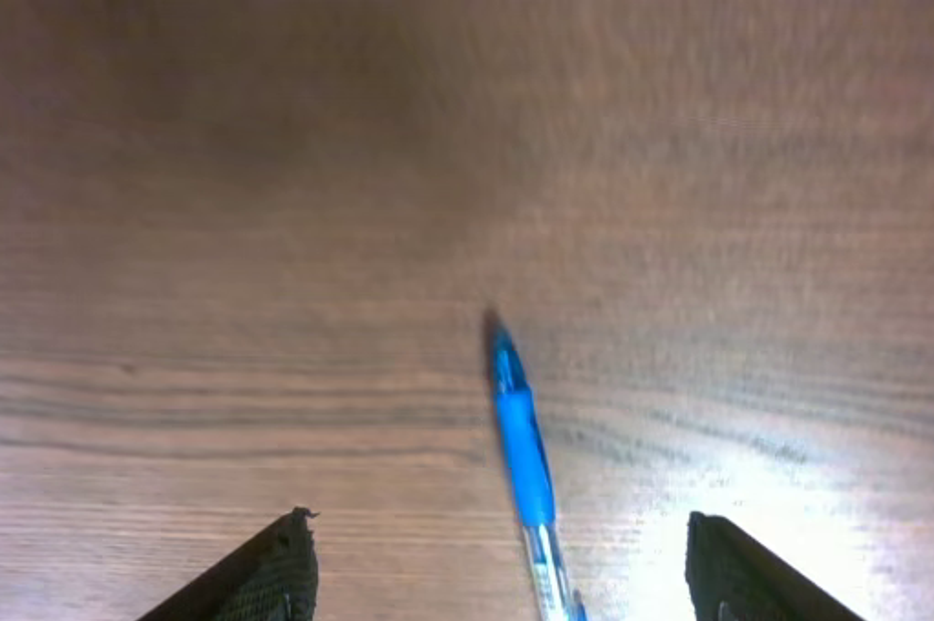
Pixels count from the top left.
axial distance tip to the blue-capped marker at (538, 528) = 6.6 cm.
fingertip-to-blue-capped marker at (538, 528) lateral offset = 0.9 cm right.
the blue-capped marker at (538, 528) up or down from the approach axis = Down.
